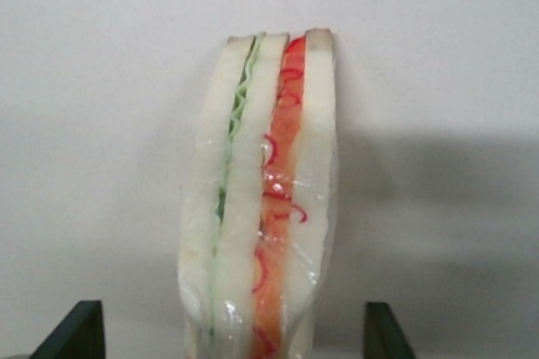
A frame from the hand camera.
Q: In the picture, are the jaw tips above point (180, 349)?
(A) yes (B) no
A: (A) yes
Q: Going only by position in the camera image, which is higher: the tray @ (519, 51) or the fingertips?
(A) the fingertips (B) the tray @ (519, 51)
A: (B) the tray @ (519, 51)
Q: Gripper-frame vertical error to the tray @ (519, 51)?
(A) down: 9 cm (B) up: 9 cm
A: (B) up: 9 cm
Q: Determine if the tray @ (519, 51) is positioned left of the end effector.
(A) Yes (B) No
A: (B) No
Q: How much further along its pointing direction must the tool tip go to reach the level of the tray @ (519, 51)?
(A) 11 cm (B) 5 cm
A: (B) 5 cm
